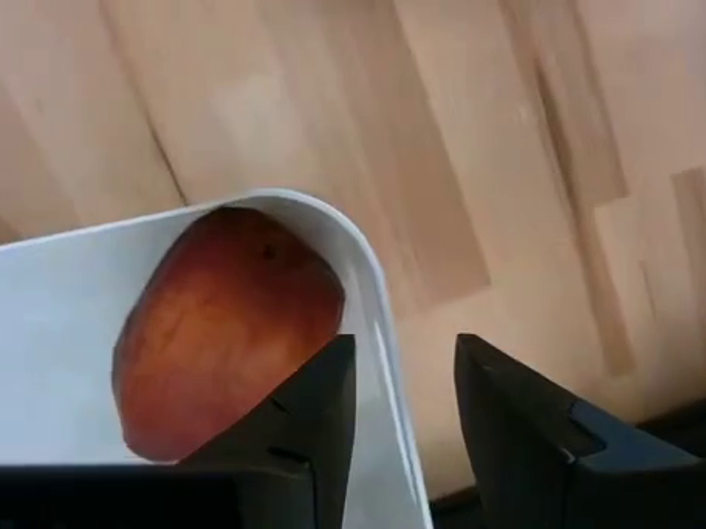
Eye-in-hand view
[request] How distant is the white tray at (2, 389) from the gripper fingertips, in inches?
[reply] Around 7.5 in, I'd say.
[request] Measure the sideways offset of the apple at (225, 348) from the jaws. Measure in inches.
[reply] Should be 2.1 in to the left.
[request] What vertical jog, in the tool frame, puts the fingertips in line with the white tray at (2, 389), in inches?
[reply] Move the gripper 2.3 in down.
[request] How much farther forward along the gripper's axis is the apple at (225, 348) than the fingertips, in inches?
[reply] I'd say 1.3 in.
